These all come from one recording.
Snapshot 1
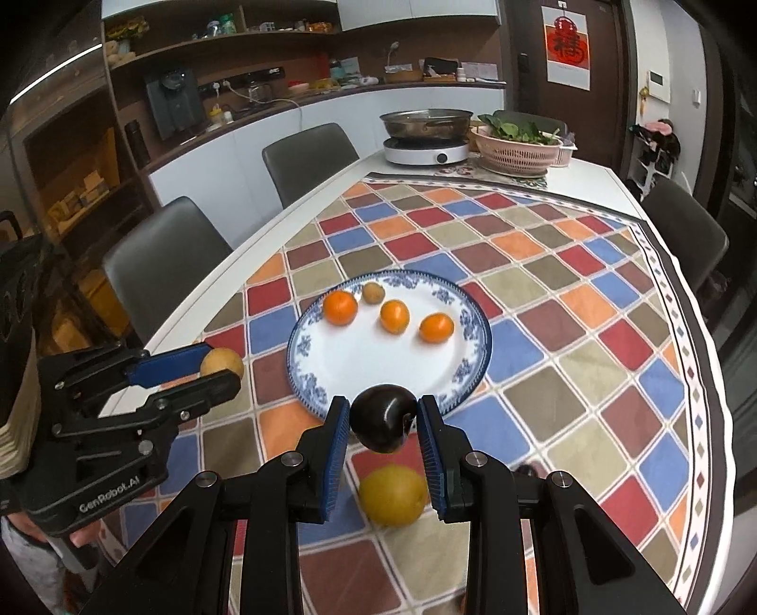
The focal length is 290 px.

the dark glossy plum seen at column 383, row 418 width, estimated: 2.7 centimetres
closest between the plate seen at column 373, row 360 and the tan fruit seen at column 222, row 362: The tan fruit
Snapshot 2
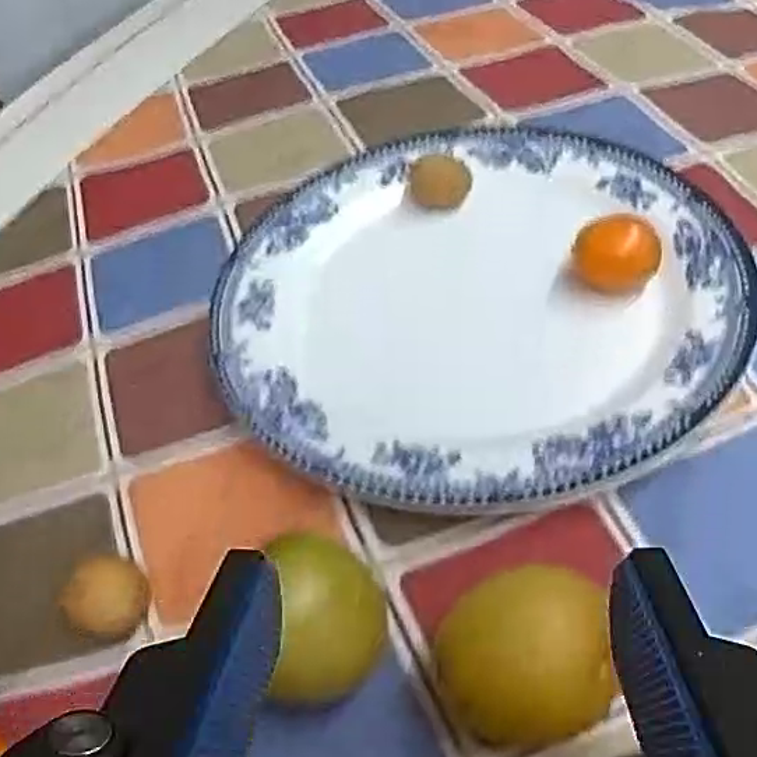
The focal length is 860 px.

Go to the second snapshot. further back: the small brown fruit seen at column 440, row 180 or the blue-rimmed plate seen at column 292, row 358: The small brown fruit
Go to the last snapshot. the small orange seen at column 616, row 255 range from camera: 32.4 centimetres
